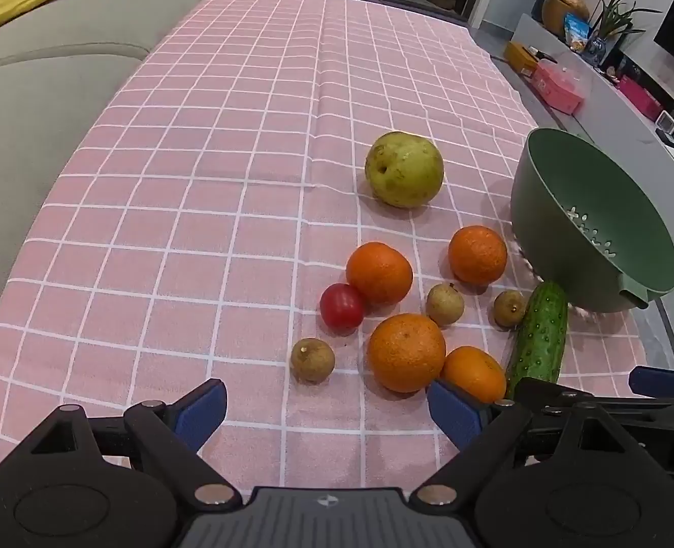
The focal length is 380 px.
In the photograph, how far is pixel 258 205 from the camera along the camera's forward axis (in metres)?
0.29

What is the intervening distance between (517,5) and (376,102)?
108.42 inches

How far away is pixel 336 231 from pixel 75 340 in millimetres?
204

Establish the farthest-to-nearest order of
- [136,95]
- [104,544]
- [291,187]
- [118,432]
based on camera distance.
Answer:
1. [136,95]
2. [291,187]
3. [118,432]
4. [104,544]

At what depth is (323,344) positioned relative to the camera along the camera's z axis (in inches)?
8.35

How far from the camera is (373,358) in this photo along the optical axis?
0.21 meters

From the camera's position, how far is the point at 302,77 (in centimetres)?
42.2

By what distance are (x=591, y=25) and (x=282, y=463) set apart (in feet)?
8.68

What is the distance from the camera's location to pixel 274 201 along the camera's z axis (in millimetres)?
293

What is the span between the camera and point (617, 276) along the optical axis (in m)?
0.22

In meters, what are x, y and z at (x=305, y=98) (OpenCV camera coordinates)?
(-0.034, -0.197, 0.392)

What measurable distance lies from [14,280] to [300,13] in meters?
0.65

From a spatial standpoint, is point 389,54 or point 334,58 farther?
point 389,54

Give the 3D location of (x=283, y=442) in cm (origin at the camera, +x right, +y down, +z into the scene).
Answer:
(-3.0, 9.4, 19.5)

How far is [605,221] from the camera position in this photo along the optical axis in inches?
13.60

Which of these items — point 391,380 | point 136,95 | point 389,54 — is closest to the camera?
point 391,380

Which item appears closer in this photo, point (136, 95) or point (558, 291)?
point (558, 291)

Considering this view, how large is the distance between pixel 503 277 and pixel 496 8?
2895 mm

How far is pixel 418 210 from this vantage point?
319mm

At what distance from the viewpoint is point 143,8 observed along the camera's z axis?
551 millimetres

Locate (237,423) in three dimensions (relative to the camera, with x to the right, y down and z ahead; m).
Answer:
(-0.056, 0.084, 0.196)

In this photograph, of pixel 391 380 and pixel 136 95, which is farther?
pixel 136 95

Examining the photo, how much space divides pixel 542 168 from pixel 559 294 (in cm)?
15.8
